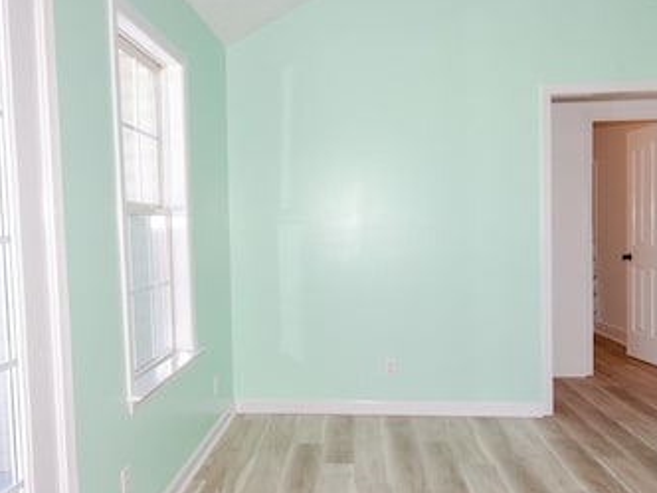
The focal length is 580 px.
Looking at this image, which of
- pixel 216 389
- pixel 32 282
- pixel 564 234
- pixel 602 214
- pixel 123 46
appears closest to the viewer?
pixel 32 282

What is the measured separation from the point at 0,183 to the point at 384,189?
114 inches

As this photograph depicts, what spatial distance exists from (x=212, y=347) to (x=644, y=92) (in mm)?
3322

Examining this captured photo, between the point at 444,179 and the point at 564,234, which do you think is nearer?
the point at 444,179

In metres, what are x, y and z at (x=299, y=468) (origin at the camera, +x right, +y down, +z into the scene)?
(-0.17, 1.23, 3.20)

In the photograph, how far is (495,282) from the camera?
409cm

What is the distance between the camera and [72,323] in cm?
185

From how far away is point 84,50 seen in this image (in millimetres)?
1998

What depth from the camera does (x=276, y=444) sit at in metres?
3.58

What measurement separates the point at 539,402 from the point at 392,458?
129 cm

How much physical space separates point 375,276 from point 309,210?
65 centimetres

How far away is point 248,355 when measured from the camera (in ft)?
13.8

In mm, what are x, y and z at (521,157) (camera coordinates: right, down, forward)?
(1300, -602, 4066)

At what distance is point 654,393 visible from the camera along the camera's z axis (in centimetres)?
459

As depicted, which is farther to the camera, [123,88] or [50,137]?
[123,88]

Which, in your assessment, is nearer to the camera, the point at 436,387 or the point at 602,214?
the point at 436,387

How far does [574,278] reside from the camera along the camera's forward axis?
4.95 m

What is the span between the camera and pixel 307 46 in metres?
4.10

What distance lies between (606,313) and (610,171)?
156 centimetres

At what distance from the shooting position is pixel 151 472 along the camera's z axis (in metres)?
2.50

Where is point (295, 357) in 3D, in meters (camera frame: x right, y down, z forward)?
(-0.25, 0.80, 4.18)

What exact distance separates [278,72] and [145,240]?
1741 mm

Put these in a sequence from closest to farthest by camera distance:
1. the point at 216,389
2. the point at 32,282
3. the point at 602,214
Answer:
the point at 32,282 < the point at 216,389 < the point at 602,214
